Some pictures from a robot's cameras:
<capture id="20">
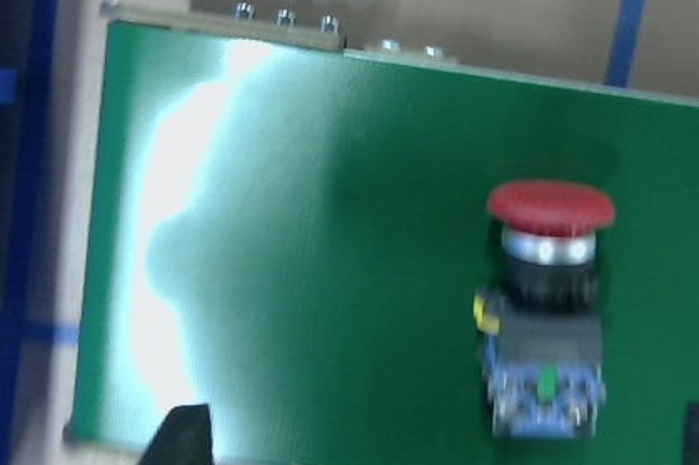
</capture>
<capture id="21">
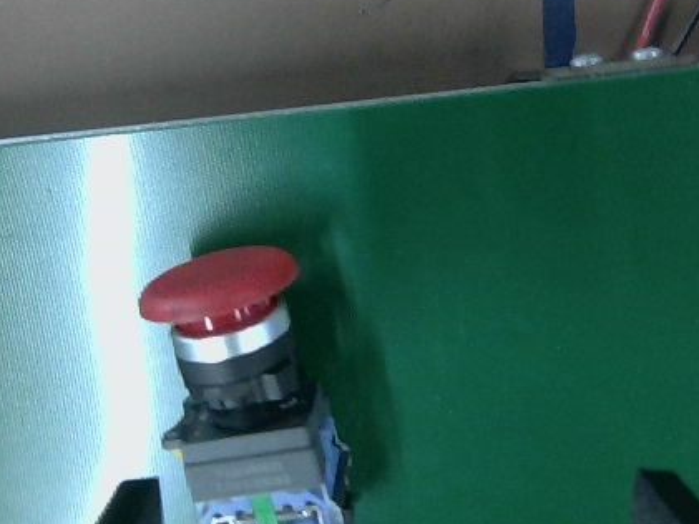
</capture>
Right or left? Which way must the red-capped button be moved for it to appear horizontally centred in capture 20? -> left
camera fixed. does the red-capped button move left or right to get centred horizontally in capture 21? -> right
